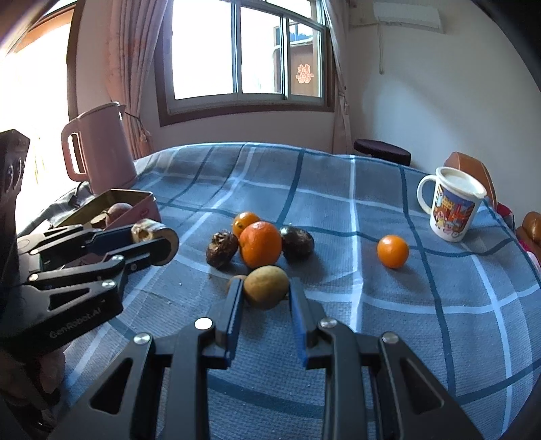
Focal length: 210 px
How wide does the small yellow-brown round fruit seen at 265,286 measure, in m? 0.026
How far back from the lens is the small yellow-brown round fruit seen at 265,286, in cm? 10.6
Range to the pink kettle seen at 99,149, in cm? 34.3
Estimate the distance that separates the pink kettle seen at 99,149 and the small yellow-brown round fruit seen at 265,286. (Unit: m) 0.507
